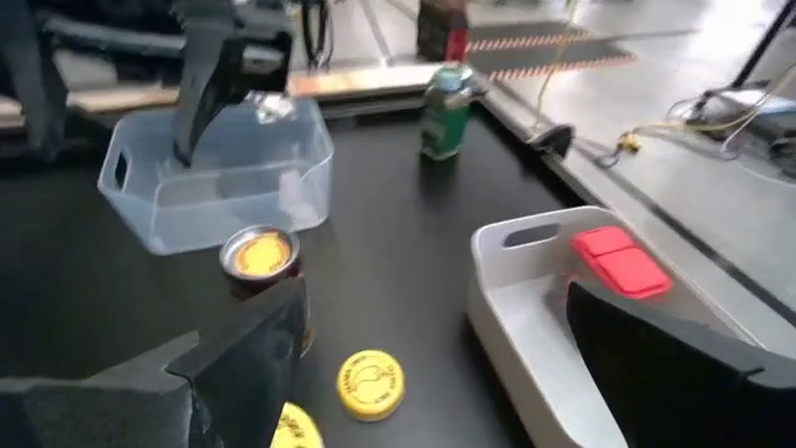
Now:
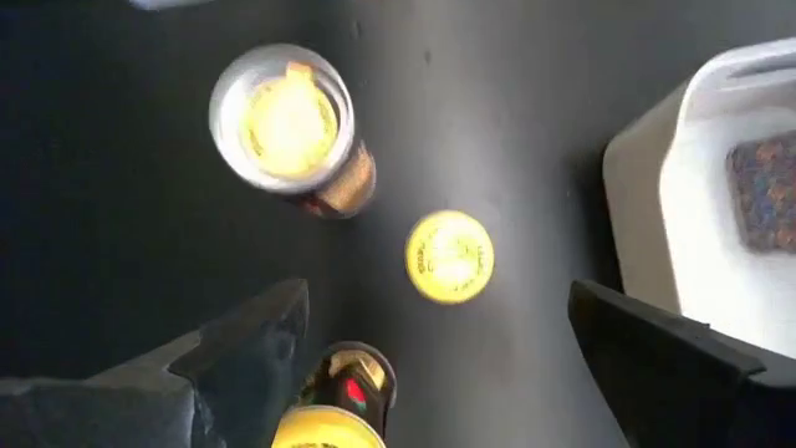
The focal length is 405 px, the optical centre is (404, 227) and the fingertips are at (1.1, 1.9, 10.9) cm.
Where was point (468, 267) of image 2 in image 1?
[384, 383]
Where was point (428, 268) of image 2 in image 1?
[353, 386]
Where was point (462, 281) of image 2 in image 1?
[380, 394]
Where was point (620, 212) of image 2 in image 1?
[487, 340]
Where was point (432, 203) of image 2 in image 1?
[355, 344]
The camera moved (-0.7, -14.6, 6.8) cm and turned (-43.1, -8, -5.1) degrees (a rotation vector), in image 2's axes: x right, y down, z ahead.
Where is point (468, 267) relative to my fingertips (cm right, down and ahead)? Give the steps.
Same point in image 1: (384, 383)
Lens distortion: small
Without the rotation = (384, 383) rotated by (43.1, 8, 5.1) degrees = (444, 63)
Shift in y = 63 - 267 = -204 px
Pixels from centre = 63 - 227 = -164 px
Depth = (focal length × move down - pixels from centre × move ahead) / shift = (405 × (-14.6) - (-164) × 6.8) / (-204) = (-5913 - (-1115.2)) / (-204) = -4797.8 / (-204) = 23.5 cm
Right of the camera = (x - centre x) × depth / focal length = (468 - 404) × 23.5 / 405 = 3.7 cm
Down from the camera = (y - centre y) × depth / focal length = (267 - 227) × 23.5 / 405 = 2.3 cm
Offset = (right, down, depth) - fingertips = (3.7, 2.3, 23.5) - (1.1, 1.9, 10.9) = (2.6, 0.4, 12.6) cm
Between the fingers? no
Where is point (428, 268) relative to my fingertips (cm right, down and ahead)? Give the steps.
Same point in image 1: (353, 386)
Lens distortion: small
Without the rotation = (353, 386) rotated by (43.1, 8, 5.1) degrees = (413, 63)
Shift in y = 63 - 268 = -205 px
Pixels from centre = 63 - 227 = -164 px
Depth = (focal length × move down - pixels from centre × move ahead) / shift = (405 × (-14.6) - (-164) × 6.8) / (-205) = (-5913 - (-1115.2)) / (-205) = -4797.8 / (-205) = 23.4 cm
Right of the camera = (x - centre x) × depth / focal length = (428 - 404) × 23.4 / 405 = 1.4 cm
Down from the camera = (y - centre y) × depth / focal length = (268 - 227) × 23.4 / 405 = 2.4 cm
Offset = (right, down, depth) - fingertips = (1.4, 2.4, 23.4) - (1.1, 1.9, 10.9) = (0.3, 0.5, 12.5) cm
Between the fingers? no
